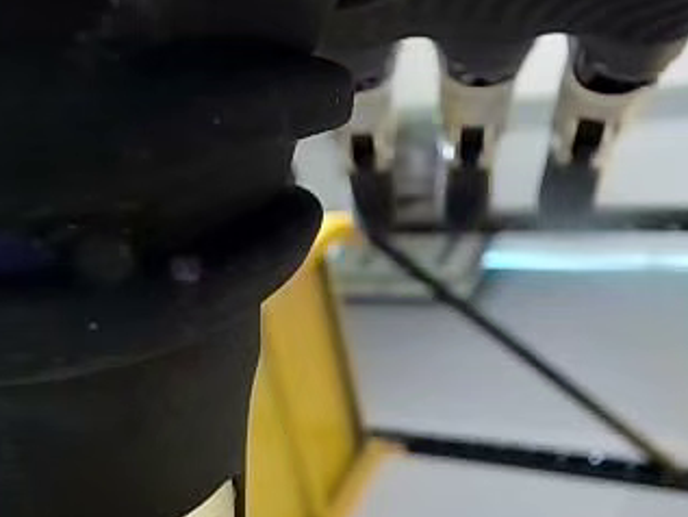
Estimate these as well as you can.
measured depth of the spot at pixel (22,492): 7.2 cm
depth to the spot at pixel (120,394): 7.0 cm
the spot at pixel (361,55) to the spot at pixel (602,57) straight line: 4.1 cm
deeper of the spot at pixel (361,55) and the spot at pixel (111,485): the spot at pixel (361,55)
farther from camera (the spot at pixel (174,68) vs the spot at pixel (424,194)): the spot at pixel (424,194)
